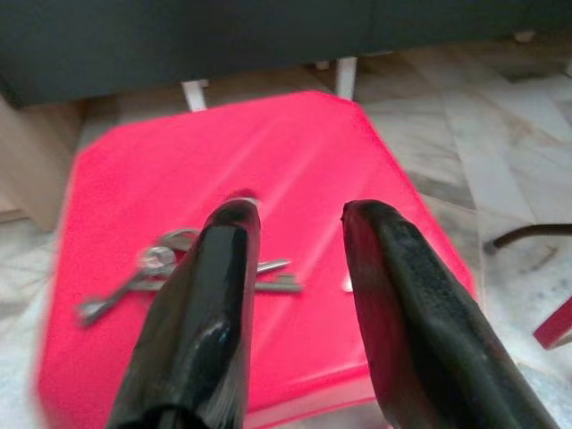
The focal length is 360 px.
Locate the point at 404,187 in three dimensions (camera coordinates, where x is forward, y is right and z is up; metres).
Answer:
(0.272, 0.089, 0.018)

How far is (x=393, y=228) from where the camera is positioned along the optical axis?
0.071 m

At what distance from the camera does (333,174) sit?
0.281 m

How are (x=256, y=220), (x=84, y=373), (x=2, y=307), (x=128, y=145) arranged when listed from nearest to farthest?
(x=256, y=220)
(x=84, y=373)
(x=128, y=145)
(x=2, y=307)

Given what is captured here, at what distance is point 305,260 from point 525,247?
69.6cm

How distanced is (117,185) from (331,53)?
2.169 ft

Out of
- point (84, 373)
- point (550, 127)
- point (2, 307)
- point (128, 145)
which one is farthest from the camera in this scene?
point (550, 127)

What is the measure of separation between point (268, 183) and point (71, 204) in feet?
0.500

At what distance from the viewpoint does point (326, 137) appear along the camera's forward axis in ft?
1.020

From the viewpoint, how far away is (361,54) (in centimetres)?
81.7

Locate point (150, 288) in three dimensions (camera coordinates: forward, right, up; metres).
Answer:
(0.216, -0.081, -0.047)

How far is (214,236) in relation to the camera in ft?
0.226

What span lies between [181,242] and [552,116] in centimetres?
109.4

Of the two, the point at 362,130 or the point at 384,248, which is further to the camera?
the point at 362,130

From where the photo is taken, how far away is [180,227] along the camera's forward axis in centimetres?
25.2

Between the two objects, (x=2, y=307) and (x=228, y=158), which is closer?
(x=228, y=158)

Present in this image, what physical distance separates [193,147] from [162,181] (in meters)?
0.044

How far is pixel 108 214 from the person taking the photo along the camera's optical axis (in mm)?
266

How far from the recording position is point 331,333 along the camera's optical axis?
197 mm

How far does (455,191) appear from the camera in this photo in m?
0.825

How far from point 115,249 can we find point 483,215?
2.515 ft

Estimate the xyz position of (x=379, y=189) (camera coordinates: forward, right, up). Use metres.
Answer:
(0.268, 0.069, 0.015)

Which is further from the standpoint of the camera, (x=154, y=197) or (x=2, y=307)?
(x=2, y=307)
